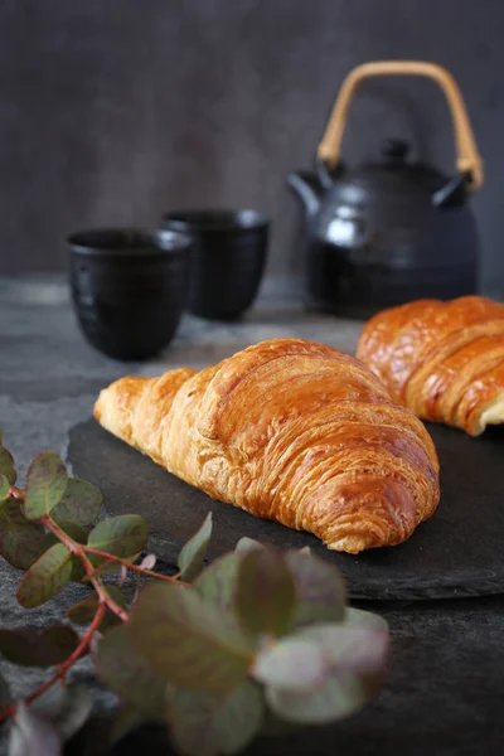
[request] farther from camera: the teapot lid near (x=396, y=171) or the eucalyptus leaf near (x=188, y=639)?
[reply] the teapot lid
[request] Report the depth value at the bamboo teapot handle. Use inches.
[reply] 38.5 inches
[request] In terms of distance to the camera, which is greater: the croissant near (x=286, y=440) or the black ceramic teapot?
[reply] the black ceramic teapot
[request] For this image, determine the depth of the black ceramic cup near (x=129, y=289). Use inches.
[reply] 34.1 inches
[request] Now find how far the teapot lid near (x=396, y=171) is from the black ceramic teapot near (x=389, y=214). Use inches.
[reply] 1.3 inches
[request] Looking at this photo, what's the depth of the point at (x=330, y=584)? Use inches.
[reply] 19.9 inches
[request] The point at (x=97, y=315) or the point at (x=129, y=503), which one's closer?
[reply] the point at (x=129, y=503)
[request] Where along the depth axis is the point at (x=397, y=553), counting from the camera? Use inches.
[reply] 24.6 inches
